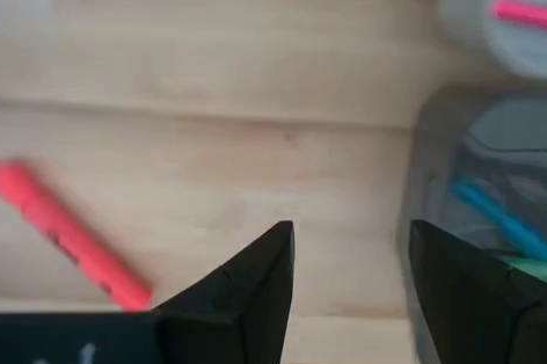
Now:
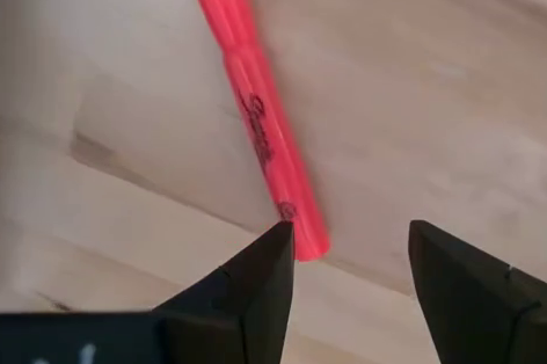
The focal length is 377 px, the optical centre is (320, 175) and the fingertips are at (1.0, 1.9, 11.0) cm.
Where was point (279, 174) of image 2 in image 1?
[90, 268]
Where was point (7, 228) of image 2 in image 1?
out of view
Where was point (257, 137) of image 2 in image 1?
[65, 251]
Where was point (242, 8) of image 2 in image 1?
[22, 178]
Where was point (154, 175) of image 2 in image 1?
[25, 291]
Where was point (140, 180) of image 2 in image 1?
[20, 296]
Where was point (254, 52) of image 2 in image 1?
[41, 201]
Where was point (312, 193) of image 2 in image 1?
[126, 268]
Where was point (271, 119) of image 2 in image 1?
[70, 238]
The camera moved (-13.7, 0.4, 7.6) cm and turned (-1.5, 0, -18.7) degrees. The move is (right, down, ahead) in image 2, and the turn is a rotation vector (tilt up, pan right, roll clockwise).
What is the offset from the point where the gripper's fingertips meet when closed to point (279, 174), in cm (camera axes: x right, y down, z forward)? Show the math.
Match in image 1: (90, 268)
Lens distortion: small
Without the rotation = (90, 268) rotated by (1.5, 0, 18.7) degrees = (75, 180)
Parallax in x = 75 − 279 = -204 px
Pixels from centre = 75 − 320 = -245 px
Depth = (focal length × move right − pixels from centre × move ahead) / parallax = (377 × (-13.7) − (-245) × 7.6) / (-204) = (-5164.9 − (-1862)) / (-204) = -3302.9 / (-204) = 16.2 cm
Right of the camera = (x − centre x) × depth / focal length = (279 − 320) × 16.2 / 377 = -1.8 cm
Down from the camera = (y − centre y) × depth / focal length = (174 − 175) × 16.2 / 377 = 0.0 cm
Offset = (right, down, depth) − fingertips = (-1.8, 0.0, 16.2) − (1.0, 1.9, 11.0) = (-2.8, -1.9, 5.2) cm
Between the fingers? no
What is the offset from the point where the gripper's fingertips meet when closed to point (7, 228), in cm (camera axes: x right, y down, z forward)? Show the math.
Match in image 1: out of view, so can't triangulate
Depth ≈ 21.0 cm
Right of the camera ≈ -17.7 cm
Down from the camera ≈ 3.0 cm
Offset = (right, down, depth) − fingertips = (-17.7, 3.0, 21.0) − (1.0, 1.9, 11.0) = (-18.7, 1.1, 10.0) cm
Between the fingers? no
